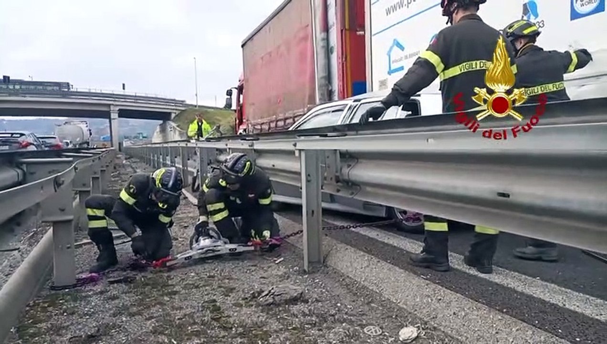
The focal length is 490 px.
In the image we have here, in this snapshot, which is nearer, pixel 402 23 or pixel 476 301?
pixel 476 301

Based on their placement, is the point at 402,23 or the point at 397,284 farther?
the point at 402,23

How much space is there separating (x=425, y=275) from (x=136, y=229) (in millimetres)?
2675

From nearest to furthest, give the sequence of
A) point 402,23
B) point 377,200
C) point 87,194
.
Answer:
point 377,200 → point 87,194 → point 402,23

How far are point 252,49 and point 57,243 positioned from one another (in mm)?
10748

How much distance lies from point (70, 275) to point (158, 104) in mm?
64963

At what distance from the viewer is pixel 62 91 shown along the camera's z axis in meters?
63.3

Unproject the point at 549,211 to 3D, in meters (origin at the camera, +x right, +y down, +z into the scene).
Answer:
(0.91, 0.15, 1.83)

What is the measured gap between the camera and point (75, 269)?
381cm

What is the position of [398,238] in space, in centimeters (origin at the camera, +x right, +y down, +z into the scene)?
(87, 60, 446)

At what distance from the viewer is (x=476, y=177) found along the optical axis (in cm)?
219

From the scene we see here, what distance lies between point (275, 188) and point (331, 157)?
2.69m

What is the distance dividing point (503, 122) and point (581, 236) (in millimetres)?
494

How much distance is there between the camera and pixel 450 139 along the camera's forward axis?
83.0 inches

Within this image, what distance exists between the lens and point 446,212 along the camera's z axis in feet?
8.02

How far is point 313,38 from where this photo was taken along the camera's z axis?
9.08m

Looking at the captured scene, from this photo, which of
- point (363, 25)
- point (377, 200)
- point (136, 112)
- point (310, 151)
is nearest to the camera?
point (377, 200)

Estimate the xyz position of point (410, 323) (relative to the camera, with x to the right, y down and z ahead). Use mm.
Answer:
(581, 819, 2662)

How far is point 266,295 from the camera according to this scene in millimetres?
3131

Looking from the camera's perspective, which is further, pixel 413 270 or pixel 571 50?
pixel 571 50

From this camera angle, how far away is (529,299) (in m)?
2.74

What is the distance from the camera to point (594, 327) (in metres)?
2.35

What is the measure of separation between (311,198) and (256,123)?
392 inches
